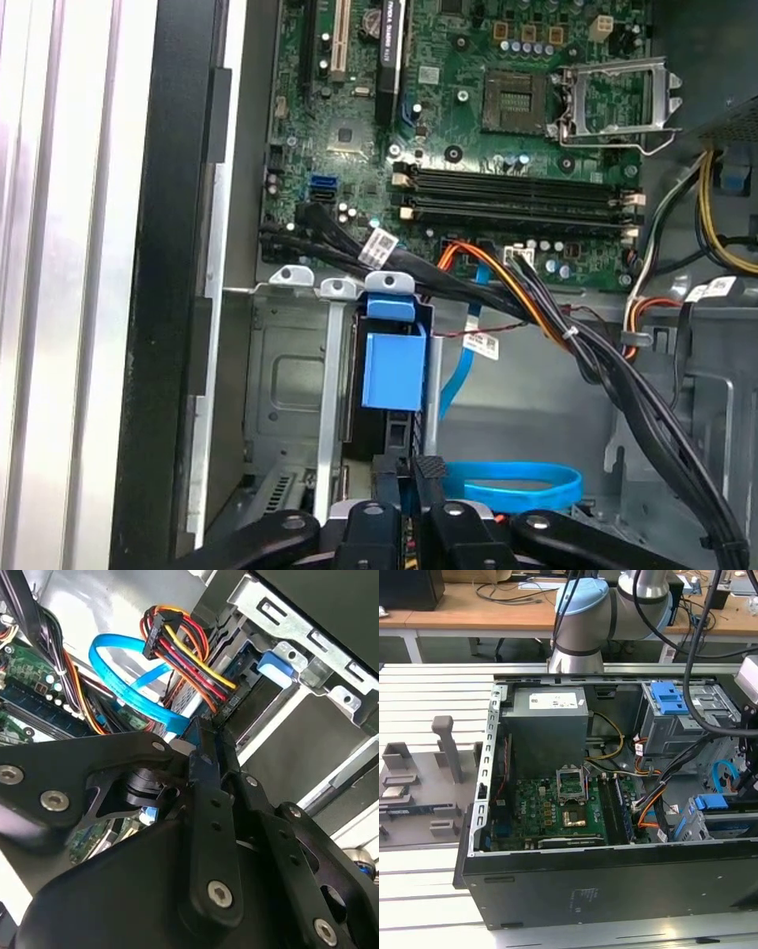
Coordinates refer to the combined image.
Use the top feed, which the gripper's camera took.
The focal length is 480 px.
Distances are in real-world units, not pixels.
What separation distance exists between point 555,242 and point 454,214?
0.069 meters

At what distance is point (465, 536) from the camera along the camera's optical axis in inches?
3.97

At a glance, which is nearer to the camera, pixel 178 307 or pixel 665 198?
pixel 178 307

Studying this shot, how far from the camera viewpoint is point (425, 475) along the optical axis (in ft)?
0.472

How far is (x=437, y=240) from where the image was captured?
30.6 centimetres

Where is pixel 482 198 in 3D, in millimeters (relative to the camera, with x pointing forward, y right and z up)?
(304, 65, 54)

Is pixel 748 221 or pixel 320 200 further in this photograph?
pixel 748 221

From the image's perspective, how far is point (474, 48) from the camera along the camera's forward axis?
319mm

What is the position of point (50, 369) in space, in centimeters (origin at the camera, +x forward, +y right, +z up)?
(31.8, -22.2, -5.6)

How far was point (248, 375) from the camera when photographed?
0.317 metres

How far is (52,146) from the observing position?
32.5 cm

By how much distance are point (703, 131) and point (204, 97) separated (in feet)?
0.920

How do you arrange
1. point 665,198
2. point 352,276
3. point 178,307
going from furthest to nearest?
point 665,198 → point 352,276 → point 178,307

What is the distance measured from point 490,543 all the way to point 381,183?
0.810 ft

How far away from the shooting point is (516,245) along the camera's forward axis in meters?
0.293

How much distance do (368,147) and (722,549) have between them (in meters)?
0.273

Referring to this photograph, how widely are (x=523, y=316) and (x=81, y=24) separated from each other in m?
0.352

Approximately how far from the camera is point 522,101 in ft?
1.042

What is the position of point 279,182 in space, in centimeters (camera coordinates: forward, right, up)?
(30.5, -6.3, 6.5)

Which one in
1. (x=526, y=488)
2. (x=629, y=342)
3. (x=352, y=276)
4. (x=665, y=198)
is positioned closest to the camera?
(x=526, y=488)

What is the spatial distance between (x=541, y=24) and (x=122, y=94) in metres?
0.287

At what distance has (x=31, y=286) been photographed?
32.0 centimetres

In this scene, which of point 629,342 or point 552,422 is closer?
point 629,342
